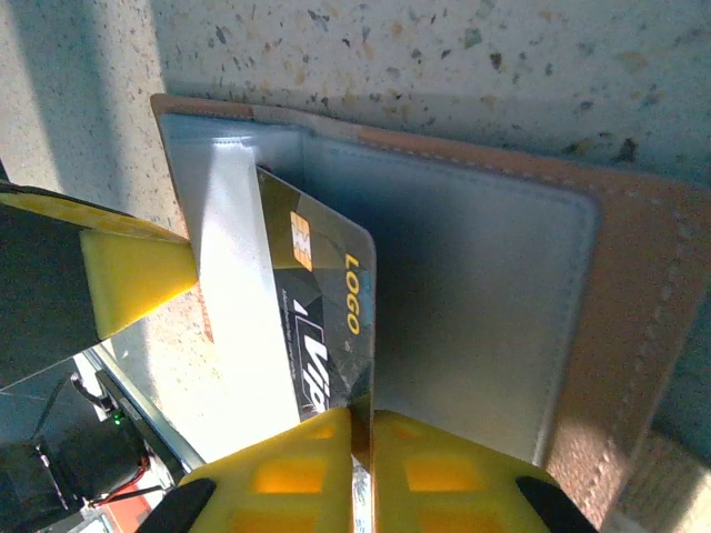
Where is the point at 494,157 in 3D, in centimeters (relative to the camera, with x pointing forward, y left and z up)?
(7.1, -2.2, 1.9)

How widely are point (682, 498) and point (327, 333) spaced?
0.069 meters

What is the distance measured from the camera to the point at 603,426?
0.228ft

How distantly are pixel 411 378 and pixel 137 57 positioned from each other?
0.490ft

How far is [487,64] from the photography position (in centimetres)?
6.9

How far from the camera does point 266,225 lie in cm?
10.7

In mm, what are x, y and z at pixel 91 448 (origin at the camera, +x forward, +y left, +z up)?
(398, 246, -164)

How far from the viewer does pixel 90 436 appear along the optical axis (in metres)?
0.405

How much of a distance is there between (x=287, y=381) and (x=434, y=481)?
64mm

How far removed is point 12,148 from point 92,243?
0.398 metres

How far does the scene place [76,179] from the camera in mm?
284

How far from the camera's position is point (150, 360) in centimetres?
31.4

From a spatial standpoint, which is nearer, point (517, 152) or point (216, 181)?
point (517, 152)

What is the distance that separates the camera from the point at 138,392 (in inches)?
15.74

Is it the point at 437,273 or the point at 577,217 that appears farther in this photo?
the point at 437,273

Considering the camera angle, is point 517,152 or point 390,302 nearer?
point 517,152

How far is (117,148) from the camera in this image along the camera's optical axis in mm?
205
